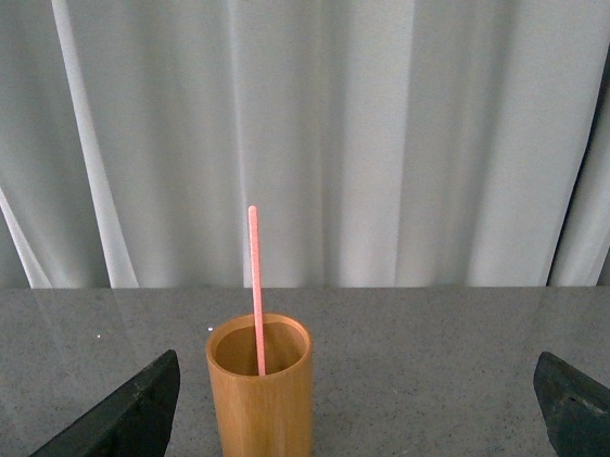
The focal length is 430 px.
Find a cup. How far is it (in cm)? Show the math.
Location: (263, 411)
Opposite edges: (214, 401), (312, 401)
Size in pixels = 312 - 214 = 98 px
Physical size ~ 7.7 cm
Depth = focal length * physical size / size in pixels = 430 * 7.7 / 98 = 33.8 cm
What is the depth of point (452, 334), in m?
0.553
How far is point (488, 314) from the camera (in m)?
0.590
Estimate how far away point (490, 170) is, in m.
0.577
